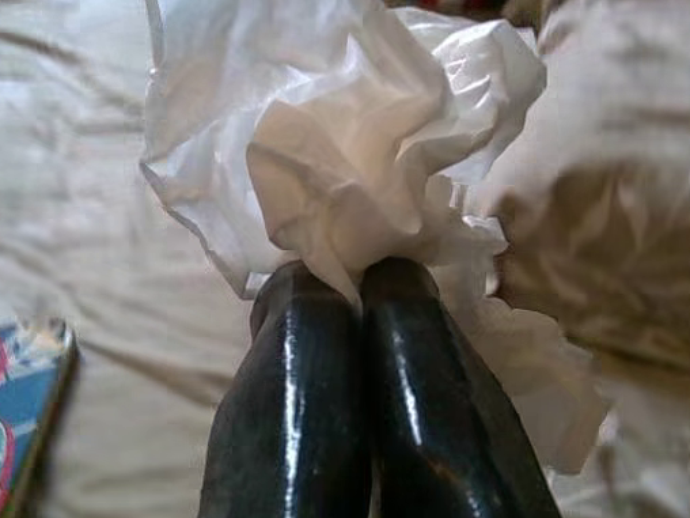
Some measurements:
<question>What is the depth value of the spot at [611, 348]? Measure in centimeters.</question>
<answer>32 centimeters</answer>
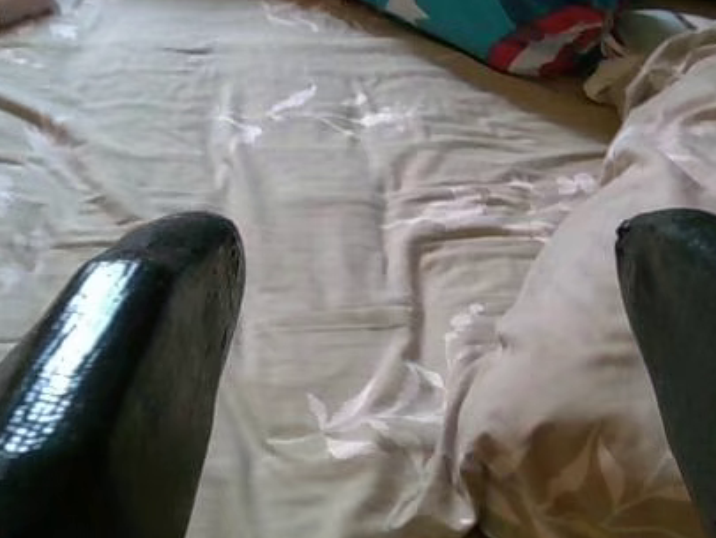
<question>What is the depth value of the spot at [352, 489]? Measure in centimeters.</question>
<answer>43 centimeters</answer>
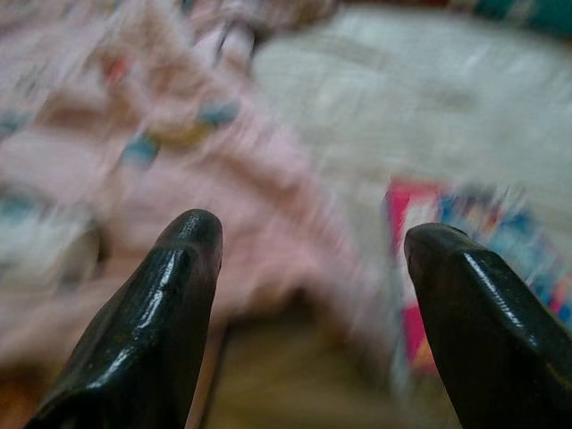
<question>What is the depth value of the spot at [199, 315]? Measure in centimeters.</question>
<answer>8 centimeters</answer>
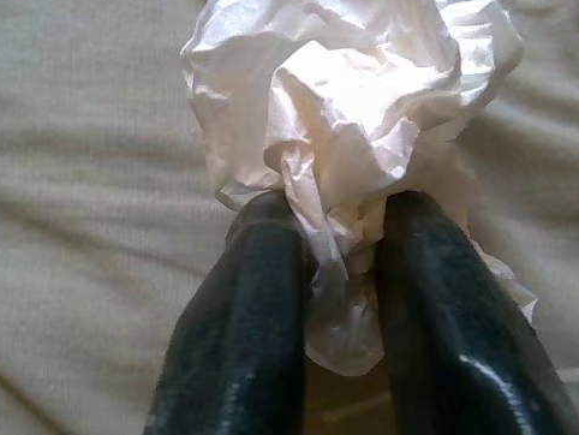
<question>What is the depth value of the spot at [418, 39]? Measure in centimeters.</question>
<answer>9 centimeters</answer>
